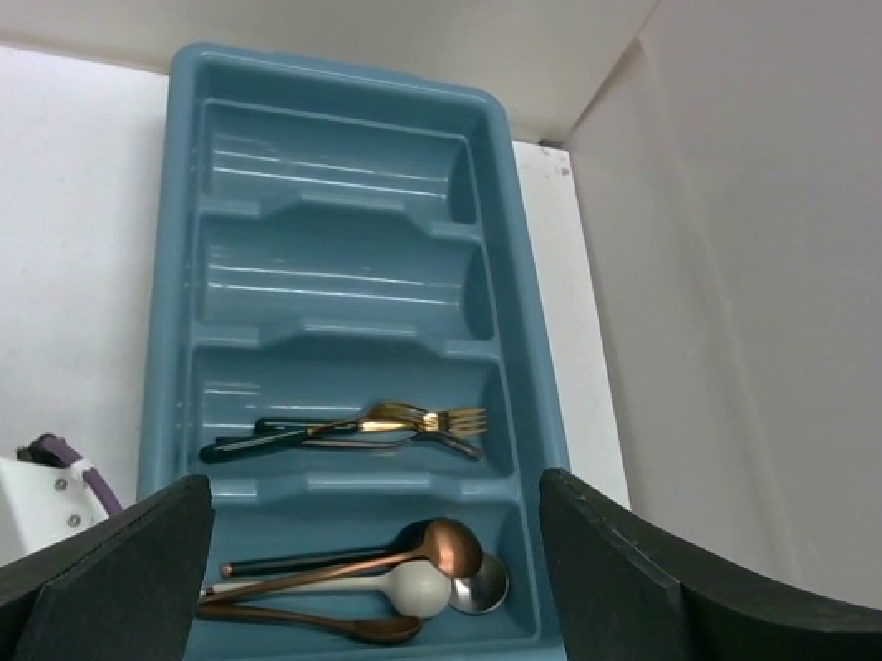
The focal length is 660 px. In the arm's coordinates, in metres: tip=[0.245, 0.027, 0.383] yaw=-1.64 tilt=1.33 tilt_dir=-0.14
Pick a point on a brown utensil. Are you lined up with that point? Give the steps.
Brown utensil: pixel (388, 628)
Where the gripper would land if lowered vertically: (265, 639)
Error right in the picture ≈ 0.083 m
Error up in the picture ≈ 0.008 m
Picture right, in the arm's axes = (cos(yaw), sin(yaw)) = (cos(-1.64), sin(-1.64)) = (-0.069, -0.998)
Picture up, in the arm's axes = (-sin(yaw), cos(yaw)) = (0.998, -0.069)
Move = error right × picture right + error up × picture up = 0.083 × (-0.069, -0.998) + 0.008 × (0.998, -0.069) = (0.002, -0.083) m
New position = tip + move = (0.245, 0.027) + (0.002, -0.083) = (0.247, -0.056) m
Distance to move = √(0.002² + (-0.083)²) = 0.083 m
Lined up (within 0.02 m)? 0.083 ≥ 0.02, so no
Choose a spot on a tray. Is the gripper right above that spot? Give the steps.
Tray: pixel (345, 267)
Where the gripper would land if lowered vertically: (265, 639)
Error right in the picture ≈ 0.045 m
Error up in the picture ≈ 0.308 m
Picture right, in the arm's axes = (cos(yaw), sin(yaw)) = (cos(-1.64), sin(-1.64)) = (-0.069, -0.998)
Picture up, in the arm's axes = (-sin(yaw), cos(yaw)) = (0.998, -0.069)
Move = error right × picture right + error up × picture up = 0.045 × (-0.069, -0.998) + 0.308 × (0.998, -0.069) = (0.304, -0.066) m
New position = tip + move = (0.245, 0.027) + (0.304, -0.066) = (0.549, -0.039) m
Distance to move = √(0.304² + (-0.066)²) = 0.311 m
Lined up (within 0.02 m)? 0.311 ≥ 0.02, so no
